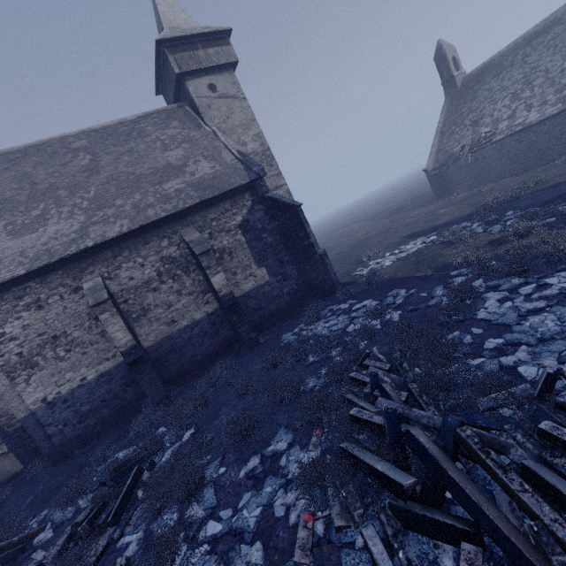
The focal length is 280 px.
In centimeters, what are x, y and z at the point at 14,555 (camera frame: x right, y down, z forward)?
(-627, 637, 661)

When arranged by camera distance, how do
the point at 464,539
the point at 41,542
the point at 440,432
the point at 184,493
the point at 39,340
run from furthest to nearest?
the point at 39,340 > the point at 41,542 > the point at 184,493 > the point at 440,432 > the point at 464,539

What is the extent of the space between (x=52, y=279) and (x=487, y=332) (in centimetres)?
1430

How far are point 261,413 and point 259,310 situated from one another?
23.0 feet

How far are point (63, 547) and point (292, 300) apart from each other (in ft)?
37.0

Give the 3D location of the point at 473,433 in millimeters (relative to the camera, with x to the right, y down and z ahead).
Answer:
(2429, 1922, 3607)

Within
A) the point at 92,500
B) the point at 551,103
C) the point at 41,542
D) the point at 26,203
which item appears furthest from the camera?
the point at 551,103

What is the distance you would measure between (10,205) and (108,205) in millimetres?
3857

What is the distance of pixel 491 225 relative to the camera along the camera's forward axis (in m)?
12.8

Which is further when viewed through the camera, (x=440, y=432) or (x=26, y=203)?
(x=26, y=203)

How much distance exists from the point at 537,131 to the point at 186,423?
26.9 metres

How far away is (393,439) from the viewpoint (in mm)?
4180

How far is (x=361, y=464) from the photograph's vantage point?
13.9 feet

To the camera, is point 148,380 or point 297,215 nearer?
point 148,380

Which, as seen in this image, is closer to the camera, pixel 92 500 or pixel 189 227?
pixel 92 500

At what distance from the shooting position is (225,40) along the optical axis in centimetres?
1597

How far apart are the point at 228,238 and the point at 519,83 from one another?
24693mm

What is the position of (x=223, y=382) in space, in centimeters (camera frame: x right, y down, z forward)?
(-217, 362, 1030)

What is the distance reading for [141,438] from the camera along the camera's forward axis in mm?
9562

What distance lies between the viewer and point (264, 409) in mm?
7605

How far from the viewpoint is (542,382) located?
13.9 ft

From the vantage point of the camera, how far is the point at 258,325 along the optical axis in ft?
46.2

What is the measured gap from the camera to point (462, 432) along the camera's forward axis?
364cm
